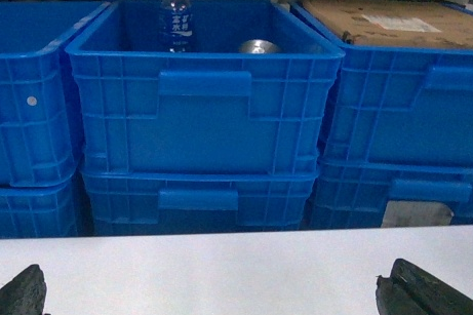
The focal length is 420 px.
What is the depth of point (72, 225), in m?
0.558
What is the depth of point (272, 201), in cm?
55.4
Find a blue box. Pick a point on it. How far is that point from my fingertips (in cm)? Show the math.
Where the fingertips would meet: pixel (217, 270), depth ≈ 10.0 cm
Blue box: pixel (214, 109), depth ≈ 48.7 cm
Ahead = object depth - fingertip depth = 48.7 - 10.0 = 38.7 cm
Right of the fingertips ≈ 3.0 cm
Down from the fingertips ≈ -10.2 cm
Straight-line distance = √(ahead² + right² + down²) = √(38.7² + 3.0² + (-10.2)²) = 40.1 cm
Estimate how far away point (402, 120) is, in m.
0.532
